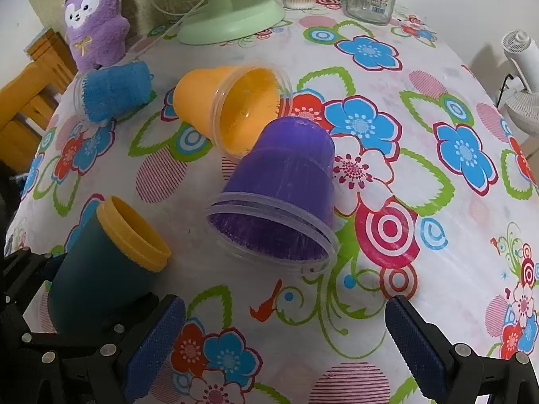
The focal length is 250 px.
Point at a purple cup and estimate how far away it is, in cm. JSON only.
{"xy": [281, 186], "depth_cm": 10.8}
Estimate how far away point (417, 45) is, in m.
0.249
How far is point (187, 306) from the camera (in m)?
0.160
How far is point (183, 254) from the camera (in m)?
0.172
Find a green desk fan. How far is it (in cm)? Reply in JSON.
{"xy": [237, 22], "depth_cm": 25.2}
